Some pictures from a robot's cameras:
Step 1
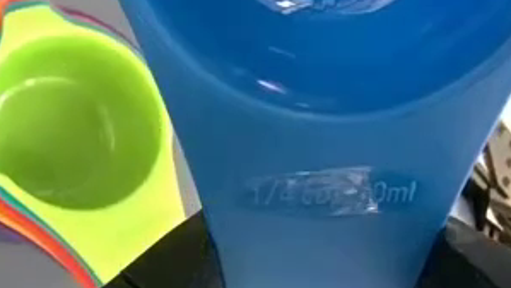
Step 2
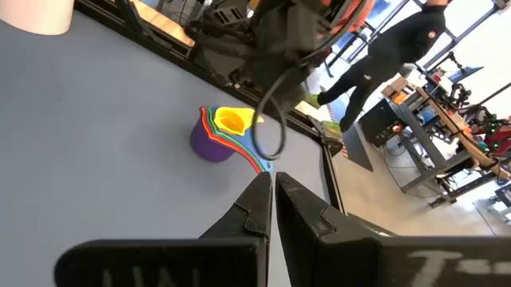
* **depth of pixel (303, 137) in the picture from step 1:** 70mm
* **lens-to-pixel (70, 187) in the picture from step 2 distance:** 286mm
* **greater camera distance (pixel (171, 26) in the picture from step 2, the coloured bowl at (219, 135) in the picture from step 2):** pixel (171, 26) in the picture from step 2
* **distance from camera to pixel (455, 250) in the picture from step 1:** 83mm
